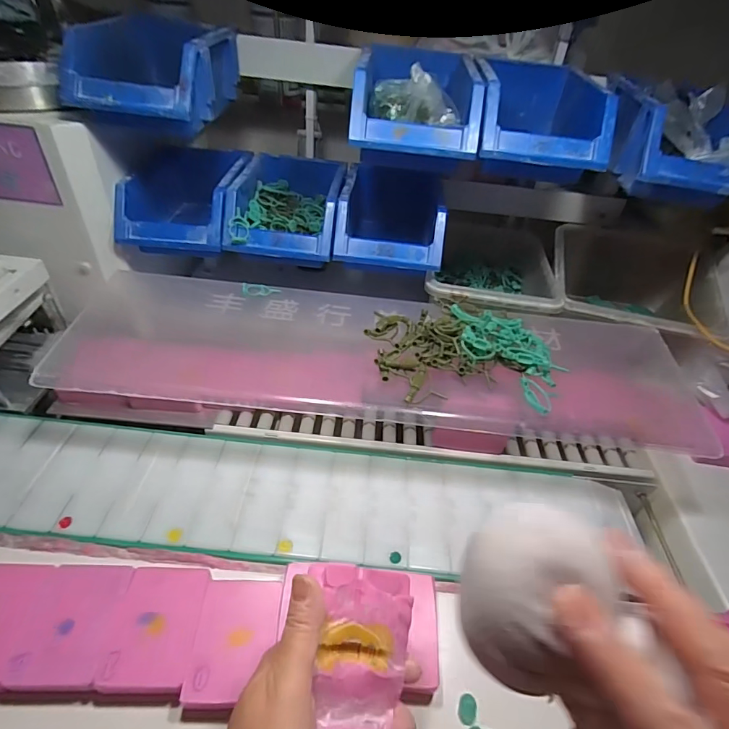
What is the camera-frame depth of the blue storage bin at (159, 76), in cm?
45.6
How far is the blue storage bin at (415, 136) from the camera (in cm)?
45.5
